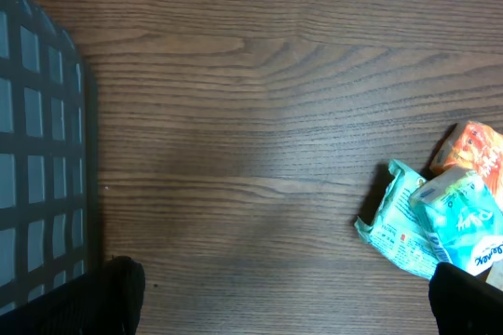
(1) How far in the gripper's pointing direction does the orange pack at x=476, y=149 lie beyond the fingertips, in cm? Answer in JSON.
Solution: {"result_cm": 16.2}
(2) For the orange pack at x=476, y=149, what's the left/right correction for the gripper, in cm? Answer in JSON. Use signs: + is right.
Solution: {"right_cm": 16.1}
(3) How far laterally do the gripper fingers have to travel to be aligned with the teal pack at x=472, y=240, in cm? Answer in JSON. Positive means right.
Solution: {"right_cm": 14.1}
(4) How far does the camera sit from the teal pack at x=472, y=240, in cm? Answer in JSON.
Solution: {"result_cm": 22.3}
